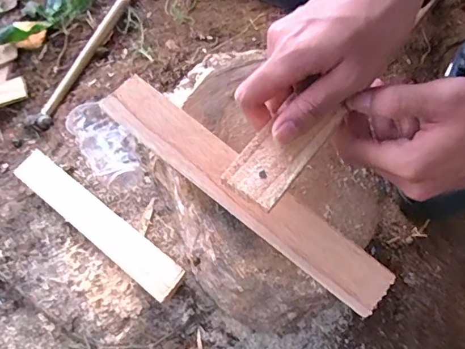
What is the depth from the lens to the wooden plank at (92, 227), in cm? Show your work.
Opposite edges: (26, 159), (175, 289)
Actual span across the view ≈ 21.3 cm
Apparent span = √((175 - 26)² + (289 - 159)²) = 198 px
Focal length ≈ 450 px
Depth = focal length · actual span / apparent span = 450 · 21.3 / 198 = 48.4 cm
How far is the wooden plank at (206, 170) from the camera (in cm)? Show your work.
Opposite edges: (129, 77), (391, 284)
Actual span across the view ≈ 24.5 cm
Apparent span = √((391 - 129)² + (284 - 77)²) = 334 px
Depth = focal length · actual span / apparent span = 450 · 24.5 / 334 = 33.0 cm
